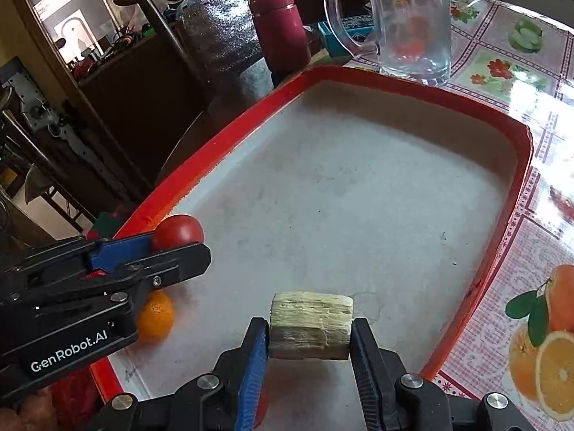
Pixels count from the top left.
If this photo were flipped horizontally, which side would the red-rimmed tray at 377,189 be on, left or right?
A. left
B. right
A
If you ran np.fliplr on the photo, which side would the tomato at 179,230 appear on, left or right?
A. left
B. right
B
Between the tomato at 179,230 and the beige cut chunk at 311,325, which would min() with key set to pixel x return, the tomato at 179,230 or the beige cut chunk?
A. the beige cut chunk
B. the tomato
B
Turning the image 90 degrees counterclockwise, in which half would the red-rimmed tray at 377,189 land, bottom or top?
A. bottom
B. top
B
